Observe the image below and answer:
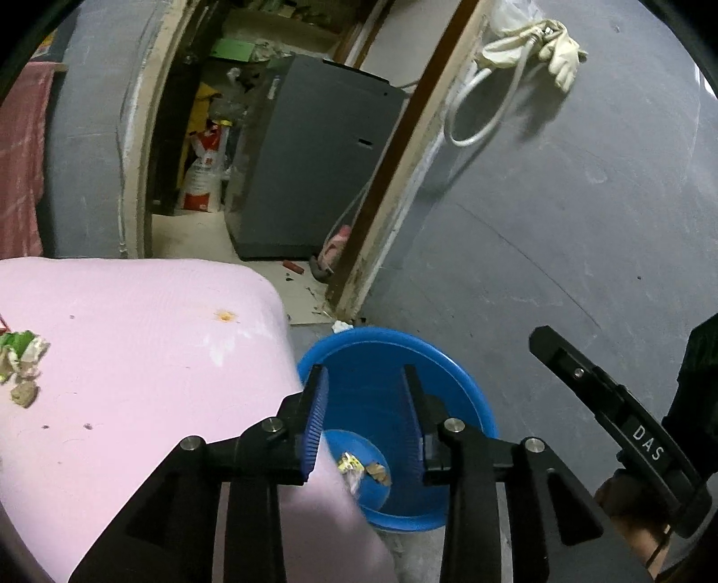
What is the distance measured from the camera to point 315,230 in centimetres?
114.1

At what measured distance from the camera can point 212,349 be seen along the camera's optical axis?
0.159 meters

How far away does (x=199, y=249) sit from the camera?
1038 mm

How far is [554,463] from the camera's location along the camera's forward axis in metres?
0.054

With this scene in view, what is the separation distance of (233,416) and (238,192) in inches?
44.31

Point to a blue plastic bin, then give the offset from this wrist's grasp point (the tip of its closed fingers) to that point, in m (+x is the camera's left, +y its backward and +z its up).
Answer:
(462, 390), offset (-0.148, -0.234, -0.093)

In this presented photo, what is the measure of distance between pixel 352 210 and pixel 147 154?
858 mm

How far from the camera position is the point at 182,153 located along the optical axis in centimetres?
102.8

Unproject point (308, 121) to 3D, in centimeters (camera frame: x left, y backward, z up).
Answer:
(18.0, -79.8, 62.9)

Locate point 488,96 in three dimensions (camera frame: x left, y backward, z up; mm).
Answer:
(-367, -565, 596)

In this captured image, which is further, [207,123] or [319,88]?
[207,123]

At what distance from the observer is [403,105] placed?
910mm

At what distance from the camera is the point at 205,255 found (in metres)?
1.020

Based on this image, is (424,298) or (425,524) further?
(424,298)

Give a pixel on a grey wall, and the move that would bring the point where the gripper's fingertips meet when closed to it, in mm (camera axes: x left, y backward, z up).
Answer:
(561, 202), offset (-461, -347, 264)

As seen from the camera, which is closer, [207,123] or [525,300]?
[525,300]

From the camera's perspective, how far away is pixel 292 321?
3.084 ft

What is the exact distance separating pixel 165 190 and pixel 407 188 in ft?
3.913

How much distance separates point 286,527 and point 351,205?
1146 mm
